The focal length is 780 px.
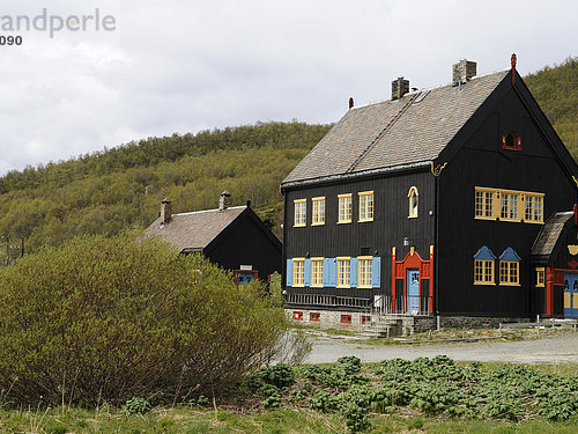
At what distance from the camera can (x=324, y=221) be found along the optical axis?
3499 cm

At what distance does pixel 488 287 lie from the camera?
2995cm

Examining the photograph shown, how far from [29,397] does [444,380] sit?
6.90 meters

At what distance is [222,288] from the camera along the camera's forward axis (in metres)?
13.2

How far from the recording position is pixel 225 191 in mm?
45267

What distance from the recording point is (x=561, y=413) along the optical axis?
35.9 ft

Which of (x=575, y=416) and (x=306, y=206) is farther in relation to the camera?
(x=306, y=206)

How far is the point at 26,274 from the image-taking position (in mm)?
12410

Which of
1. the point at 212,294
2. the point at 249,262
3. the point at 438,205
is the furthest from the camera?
the point at 249,262

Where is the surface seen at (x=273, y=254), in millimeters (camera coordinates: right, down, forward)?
(-883, 2095, 43911)

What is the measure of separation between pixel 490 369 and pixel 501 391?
3176mm

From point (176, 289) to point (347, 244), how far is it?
70.0 ft

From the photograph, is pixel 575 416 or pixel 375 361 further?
pixel 375 361

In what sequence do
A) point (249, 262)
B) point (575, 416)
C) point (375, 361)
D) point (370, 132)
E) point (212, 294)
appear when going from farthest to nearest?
point (249, 262) > point (370, 132) > point (375, 361) > point (212, 294) > point (575, 416)

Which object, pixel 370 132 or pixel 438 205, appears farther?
pixel 370 132

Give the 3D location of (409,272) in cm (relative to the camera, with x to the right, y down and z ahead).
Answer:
(474, 218, 3040)

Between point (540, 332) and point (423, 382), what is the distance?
15583 mm

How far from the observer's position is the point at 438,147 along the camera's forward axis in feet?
96.8

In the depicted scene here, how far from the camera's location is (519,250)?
30803 millimetres

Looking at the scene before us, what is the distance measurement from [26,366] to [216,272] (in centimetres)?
351

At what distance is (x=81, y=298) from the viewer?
12061 mm

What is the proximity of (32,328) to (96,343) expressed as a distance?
101cm

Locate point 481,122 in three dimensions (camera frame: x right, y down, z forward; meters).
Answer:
(7.53, -3.71, 30.31)
